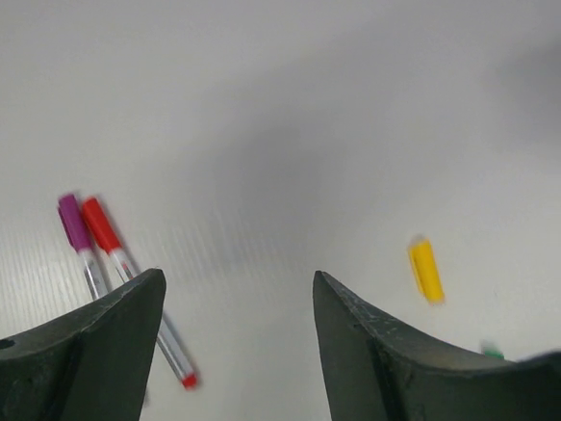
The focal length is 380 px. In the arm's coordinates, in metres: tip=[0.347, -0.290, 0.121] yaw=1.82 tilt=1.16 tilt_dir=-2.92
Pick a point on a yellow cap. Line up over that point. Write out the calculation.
Yellow cap: at (421, 252)
Spot straight below the gripper: (247, 307)
Gap right in the picture ≈ 0.118 m
Gap up in the picture ≈ 0.036 m
Picture right, in the arm's axes = (cos(yaw), sin(yaw)) = (cos(1.82), sin(1.82)) = (-0.247, 0.969)
Picture up, in the arm's axes = (-sin(yaw), cos(yaw)) = (-0.969, -0.247)
Move = gap right * picture right + gap up * picture up = 0.118 * (-0.247, 0.969) + 0.036 * (-0.969, -0.247) = (-0.064, 0.105) m
New position = tip + move = (0.347, -0.290) + (-0.064, 0.105) = (0.283, -0.185) m
Length of the move = sqrt((-0.064)^2 + 0.105^2) = 0.123 m
Lined up to begin with (within 0.02 m)? 0.123 >= 0.02, so no
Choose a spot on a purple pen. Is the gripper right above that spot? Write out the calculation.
Purple pen: at (75, 228)
Spot straight below the gripper: (247, 307)
Gap right in the picture ≈ -0.115 m
Gap up in the picture ≈ 0.049 m
Picture right, in the arm's axes = (cos(yaw), sin(yaw)) = (cos(1.82), sin(1.82)) = (-0.247, 0.969)
Picture up, in the arm's axes = (-sin(yaw), cos(yaw)) = (-0.969, -0.247)
Move = gap right * picture right + gap up * picture up = -0.115 * (-0.247, 0.969) + 0.049 * (-0.969, -0.247) = (-0.019, -0.124) m
New position = tip + move = (0.347, -0.290) + (-0.019, -0.124) = (0.328, -0.414) m
Length of the move = sqrt((-0.019)^2 + (-0.124)^2) = 0.125 m
Lined up (within 0.02 m)? 0.125 >= 0.02, so no
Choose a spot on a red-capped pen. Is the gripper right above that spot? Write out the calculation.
Red-capped pen: at (94, 217)
Spot straight below the gripper: (247, 307)
Gap right in the picture ≈ -0.103 m
Gap up in the picture ≈ 0.057 m
Picture right, in the arm's axes = (cos(yaw), sin(yaw)) = (cos(1.82), sin(1.82)) = (-0.247, 0.969)
Picture up, in the arm's axes = (-sin(yaw), cos(yaw)) = (-0.969, -0.247)
Move = gap right * picture right + gap up * picture up = -0.103 * (-0.247, 0.969) + 0.057 * (-0.969, -0.247) = (-0.030, -0.114) m
New position = tip + move = (0.347, -0.290) + (-0.030, -0.114) = (0.317, -0.404) m
Length of the move = sqrt((-0.030)^2 + (-0.114)^2) = 0.118 m
Lined up (within 0.02 m)? 0.118 >= 0.02, so no
